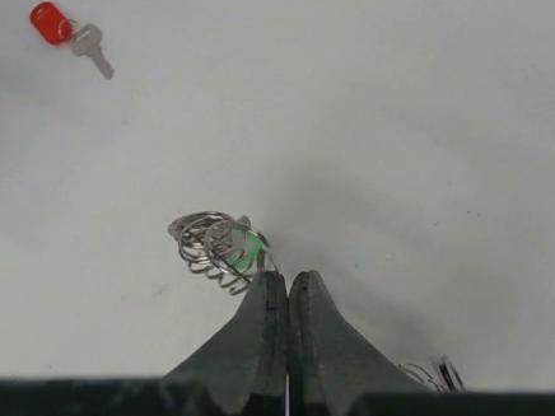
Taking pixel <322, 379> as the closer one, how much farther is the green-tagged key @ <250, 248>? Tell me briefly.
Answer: 24.5 cm farther.
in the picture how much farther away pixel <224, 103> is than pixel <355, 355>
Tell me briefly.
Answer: 27.6 cm, approximately.
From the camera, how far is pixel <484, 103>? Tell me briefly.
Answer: Somewhere near 31.6 cm.
